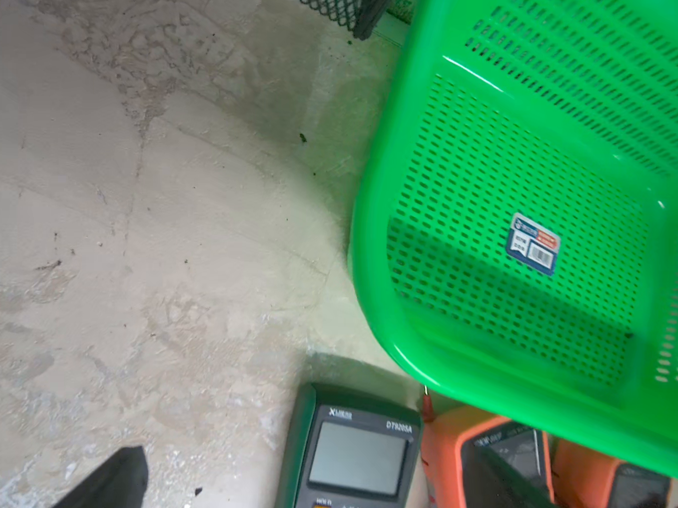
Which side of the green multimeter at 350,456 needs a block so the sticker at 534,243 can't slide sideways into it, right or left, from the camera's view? right
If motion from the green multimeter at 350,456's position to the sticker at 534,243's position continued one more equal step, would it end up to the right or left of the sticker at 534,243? right
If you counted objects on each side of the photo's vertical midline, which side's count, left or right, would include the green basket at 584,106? right
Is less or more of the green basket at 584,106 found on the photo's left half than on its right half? less
